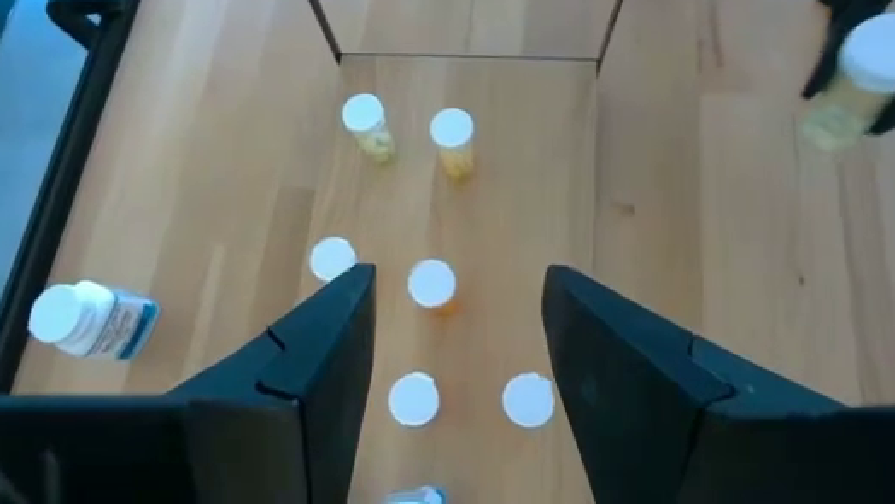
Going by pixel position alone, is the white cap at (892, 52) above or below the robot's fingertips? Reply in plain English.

The white cap at (892, 52) appears above the robot's fingertips in the picture.

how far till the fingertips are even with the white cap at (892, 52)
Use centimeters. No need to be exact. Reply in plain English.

Looking down the gripper's axis, the fingertips are behind the white cap at (892, 52) by 9 centimeters.

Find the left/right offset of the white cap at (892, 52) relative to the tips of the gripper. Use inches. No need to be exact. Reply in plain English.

The lateral move that lines the hand up with the white cap at (892, 52) is 6 inches right.

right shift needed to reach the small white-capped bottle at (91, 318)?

No

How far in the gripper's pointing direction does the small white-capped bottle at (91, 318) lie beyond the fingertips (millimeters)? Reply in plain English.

Projected onto the approach axis, the distance from the fingertips to the small white-capped bottle at (91, 318) comes to 233 millimeters.

